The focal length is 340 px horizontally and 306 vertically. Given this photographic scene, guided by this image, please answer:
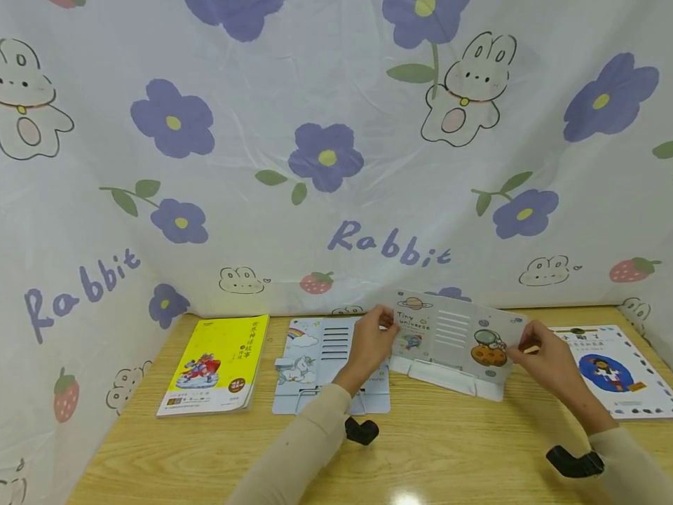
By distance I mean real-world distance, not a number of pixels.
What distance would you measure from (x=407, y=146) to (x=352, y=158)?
0.085 meters

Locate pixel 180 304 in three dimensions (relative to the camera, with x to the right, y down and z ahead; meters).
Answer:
(-0.355, 0.131, 0.800)

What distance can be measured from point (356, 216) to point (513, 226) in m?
0.280

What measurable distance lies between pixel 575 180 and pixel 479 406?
44.5 cm

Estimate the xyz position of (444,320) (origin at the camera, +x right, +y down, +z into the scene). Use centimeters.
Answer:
(18.4, 12.8, 57.9)

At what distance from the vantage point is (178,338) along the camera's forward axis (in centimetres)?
77.0

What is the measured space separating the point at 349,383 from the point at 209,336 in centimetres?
39.5

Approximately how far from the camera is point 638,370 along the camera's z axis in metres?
0.588

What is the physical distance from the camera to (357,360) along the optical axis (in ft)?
1.740

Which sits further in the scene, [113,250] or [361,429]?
[113,250]

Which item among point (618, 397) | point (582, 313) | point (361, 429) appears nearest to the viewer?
point (361, 429)

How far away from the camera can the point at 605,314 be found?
715 millimetres

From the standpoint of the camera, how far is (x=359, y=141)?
50.6 cm

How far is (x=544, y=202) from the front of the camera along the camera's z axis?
565 mm

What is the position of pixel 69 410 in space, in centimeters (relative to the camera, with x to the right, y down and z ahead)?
(-40.3, 26.4, 53.8)

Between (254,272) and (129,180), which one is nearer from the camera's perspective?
(129,180)

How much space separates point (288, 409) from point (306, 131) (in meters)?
0.514

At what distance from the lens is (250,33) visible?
17.00 inches

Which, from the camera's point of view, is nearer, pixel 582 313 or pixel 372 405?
pixel 372 405

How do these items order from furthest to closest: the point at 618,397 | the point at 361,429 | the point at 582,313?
the point at 582,313 > the point at 618,397 > the point at 361,429

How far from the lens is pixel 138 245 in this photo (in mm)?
686

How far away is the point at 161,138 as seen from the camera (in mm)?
531

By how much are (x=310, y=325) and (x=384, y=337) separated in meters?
0.230
